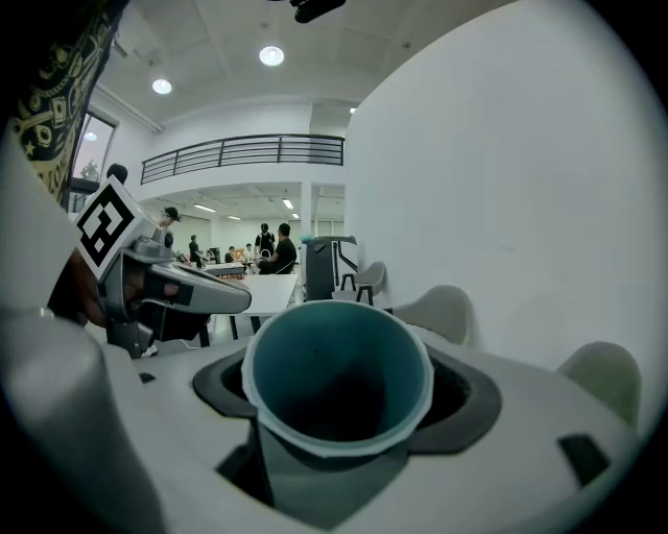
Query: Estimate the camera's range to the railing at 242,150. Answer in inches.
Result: 117.4
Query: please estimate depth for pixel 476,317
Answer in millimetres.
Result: 568
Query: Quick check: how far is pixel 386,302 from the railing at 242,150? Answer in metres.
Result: 4.441
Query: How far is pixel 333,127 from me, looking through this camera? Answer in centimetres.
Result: 342.9
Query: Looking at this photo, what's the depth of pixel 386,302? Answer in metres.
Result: 1.464
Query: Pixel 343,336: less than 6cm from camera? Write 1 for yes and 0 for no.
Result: 0
